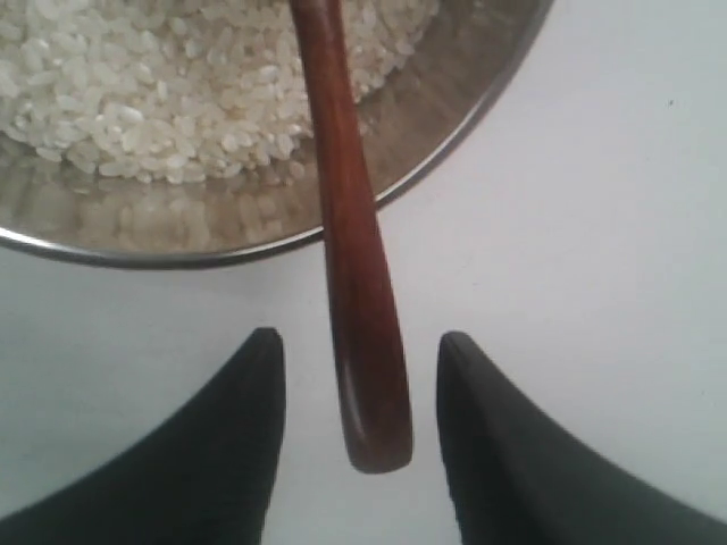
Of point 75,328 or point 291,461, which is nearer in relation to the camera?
point 75,328

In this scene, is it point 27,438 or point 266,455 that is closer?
point 266,455

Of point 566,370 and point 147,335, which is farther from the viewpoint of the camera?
point 566,370

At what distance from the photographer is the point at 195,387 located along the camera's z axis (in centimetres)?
21.8

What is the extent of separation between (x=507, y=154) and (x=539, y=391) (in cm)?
12.2

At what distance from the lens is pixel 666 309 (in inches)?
10.21

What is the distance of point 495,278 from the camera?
0.749ft

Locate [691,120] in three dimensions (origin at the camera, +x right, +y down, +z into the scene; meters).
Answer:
(0.125, -0.048, 0.215)

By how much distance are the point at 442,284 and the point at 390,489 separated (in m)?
0.114

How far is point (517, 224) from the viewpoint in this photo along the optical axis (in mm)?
218

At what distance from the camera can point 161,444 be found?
0.078 m

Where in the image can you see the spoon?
(347, 227)

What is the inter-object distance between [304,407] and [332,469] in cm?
4.1

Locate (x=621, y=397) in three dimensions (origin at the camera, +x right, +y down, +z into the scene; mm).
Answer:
(129, 75, 280)

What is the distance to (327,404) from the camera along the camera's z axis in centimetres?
23.8

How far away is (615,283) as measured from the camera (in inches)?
9.62

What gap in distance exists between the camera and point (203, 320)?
20.6cm

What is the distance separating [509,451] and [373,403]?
0.111 ft
